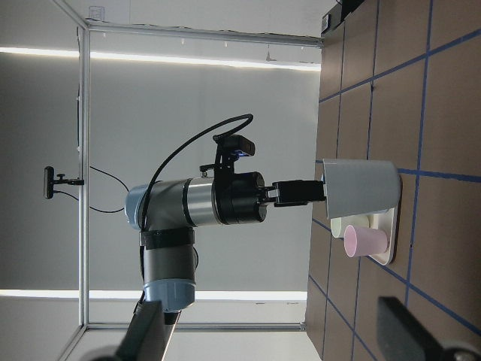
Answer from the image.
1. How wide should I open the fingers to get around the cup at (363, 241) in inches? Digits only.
2.6
